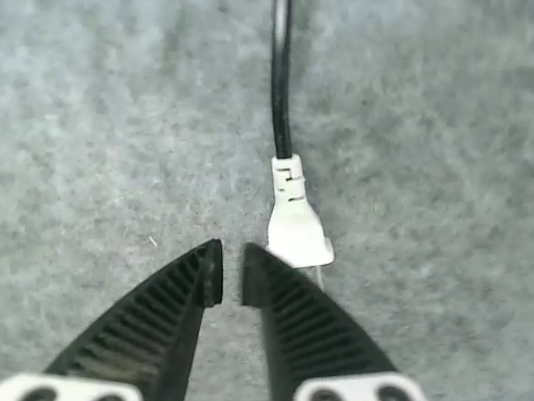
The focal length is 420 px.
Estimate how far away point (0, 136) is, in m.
0.139
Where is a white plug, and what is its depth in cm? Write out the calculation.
Position in the image: (297, 240)
Endpoints: (273, 174), (307, 267)
Size in pixels = √((307 - 273)² + (267 - 174)²) = 99 px
True size ≈ 3.5 cm
Distance = focal length · true size / size in pixels = 420 · 3.5 / 99 = 14.8 cm
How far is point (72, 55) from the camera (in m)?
0.128
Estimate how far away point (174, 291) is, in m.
0.103
